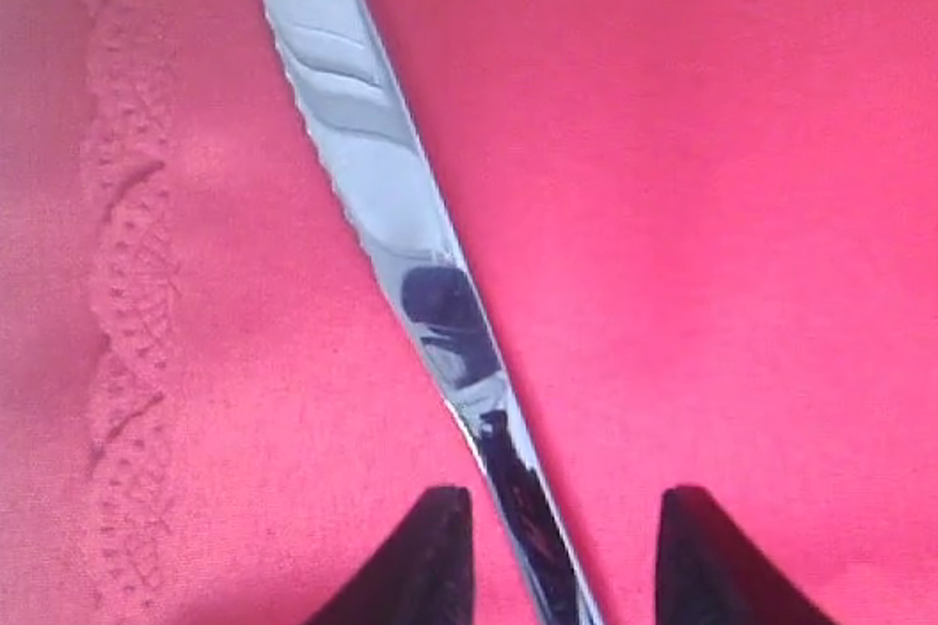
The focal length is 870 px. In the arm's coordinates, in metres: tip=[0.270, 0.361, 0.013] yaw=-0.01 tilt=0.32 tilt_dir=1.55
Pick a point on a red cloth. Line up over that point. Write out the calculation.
Red cloth: pixel (787, 176)
Going straight down, the gripper lands at: (566, 499)
Offset right in the picture ≈ 0.036 m
Offset up in the picture ≈ 0.055 m
Picture right, in the arm's axes = (cos(yaw), sin(yaw)) = (cos(-0.01), sin(-0.01)) = (1.000, -0.010)
Picture up, in the arm's axes = (-sin(yaw), cos(yaw)) = (0.010, 1.000)
Move = offset right · picture right + offset up · picture up = 0.036 · (1.000, -0.010) + 0.055 · (0.010, 1.000) = (0.037, 0.055) m
New position = tip + move = (0.270, 0.361) + (0.037, 0.055) = (0.307, 0.416) m
Length of the move = √(0.037² + 0.055²) = 0.066 m
Lined up already (within 0.02 m)? 0.066 ≥ 0.02, so no
